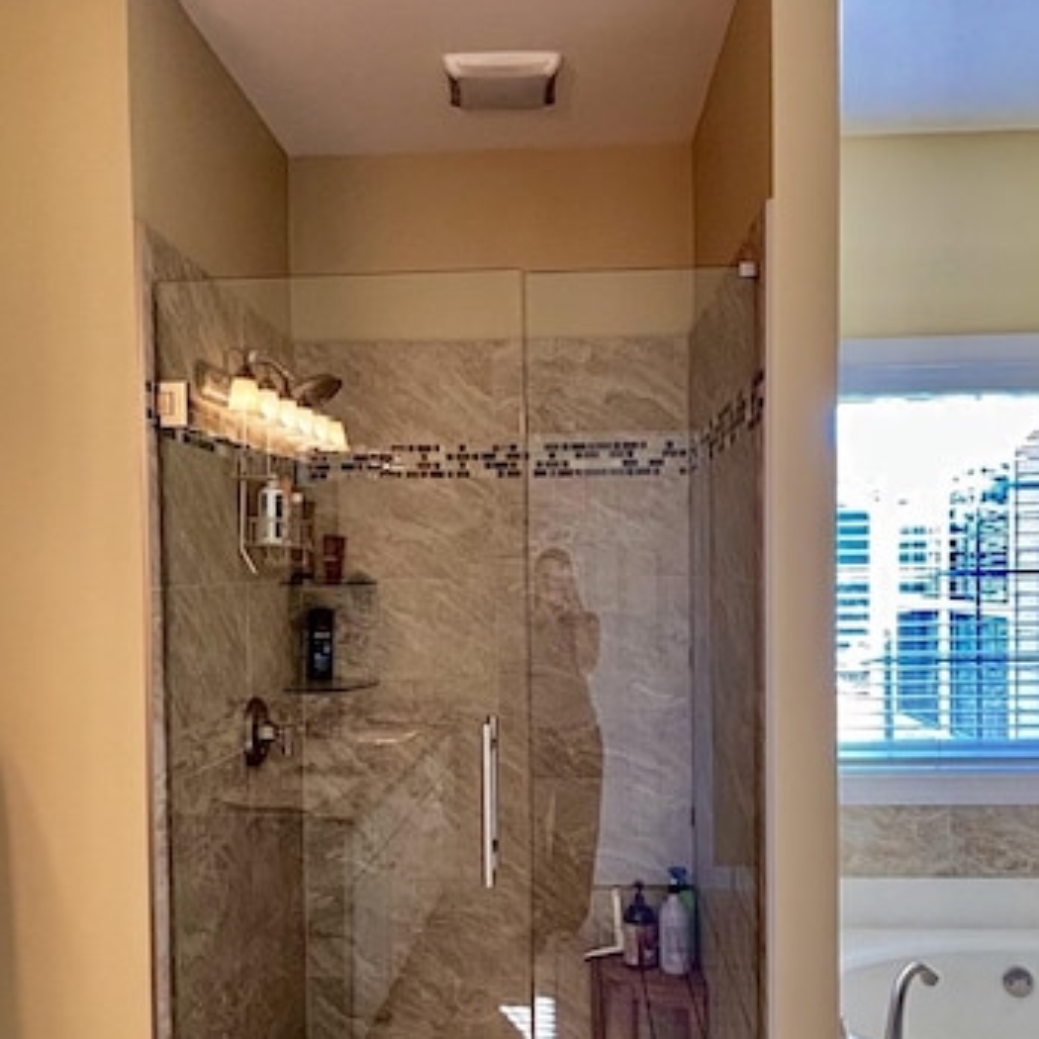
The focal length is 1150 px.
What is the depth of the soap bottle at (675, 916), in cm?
292.8
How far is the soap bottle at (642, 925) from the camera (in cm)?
295.3
